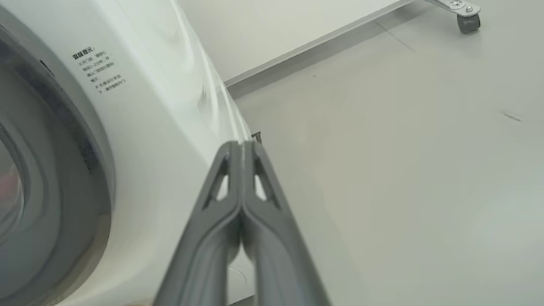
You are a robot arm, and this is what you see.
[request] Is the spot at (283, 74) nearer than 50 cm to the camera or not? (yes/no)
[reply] No.
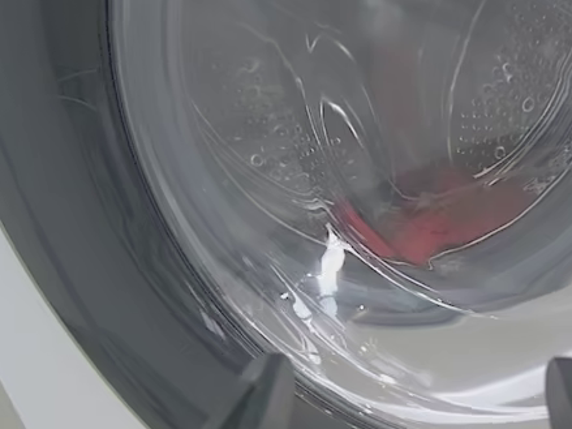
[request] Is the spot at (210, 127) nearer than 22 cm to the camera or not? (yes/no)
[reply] No.
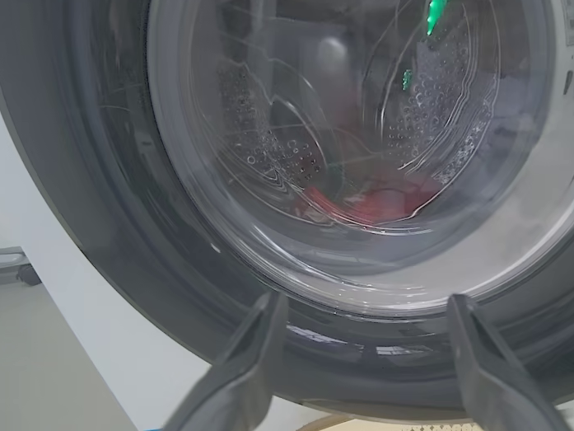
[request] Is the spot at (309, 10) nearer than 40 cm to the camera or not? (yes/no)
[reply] Yes.
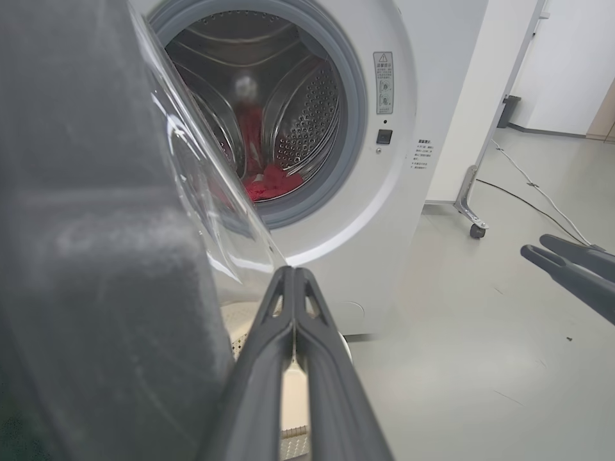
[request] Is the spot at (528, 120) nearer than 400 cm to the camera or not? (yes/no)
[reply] Yes.
